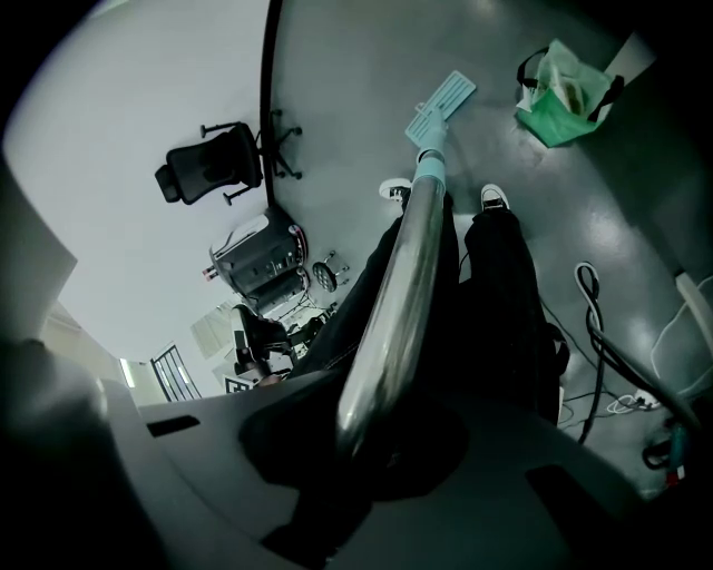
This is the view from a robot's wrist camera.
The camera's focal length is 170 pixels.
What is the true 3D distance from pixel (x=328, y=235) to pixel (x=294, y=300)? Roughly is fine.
Somewhere around 1.73 metres.
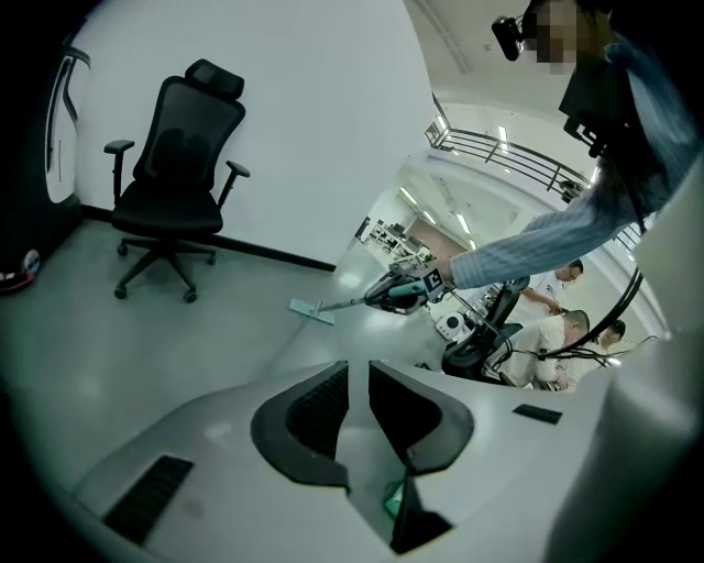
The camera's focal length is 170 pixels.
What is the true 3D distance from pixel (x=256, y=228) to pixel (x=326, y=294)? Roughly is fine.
Somewhere around 0.85 metres.
